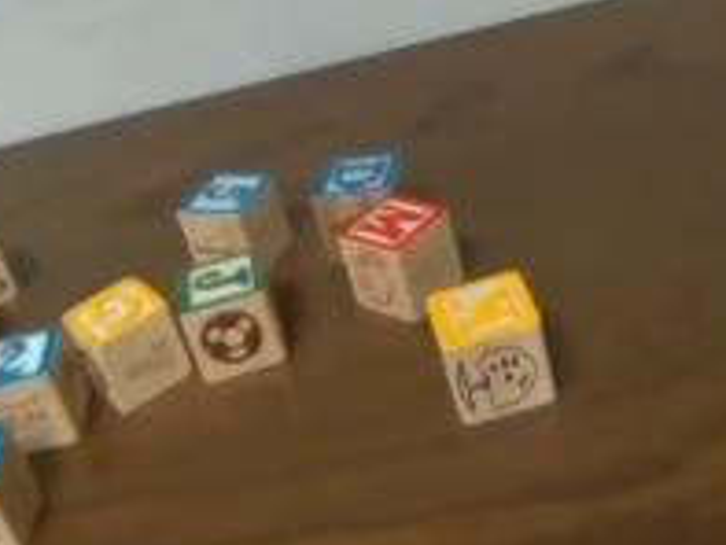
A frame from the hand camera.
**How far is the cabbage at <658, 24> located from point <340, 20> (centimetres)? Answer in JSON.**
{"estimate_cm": null}

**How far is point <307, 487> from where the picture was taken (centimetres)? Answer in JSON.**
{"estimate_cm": 36.3}

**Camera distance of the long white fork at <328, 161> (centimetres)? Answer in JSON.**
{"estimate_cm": null}

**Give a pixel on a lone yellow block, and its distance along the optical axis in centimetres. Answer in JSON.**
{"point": [491, 347], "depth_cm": 35.5}

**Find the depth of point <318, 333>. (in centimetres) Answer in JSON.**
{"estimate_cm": 42.8}

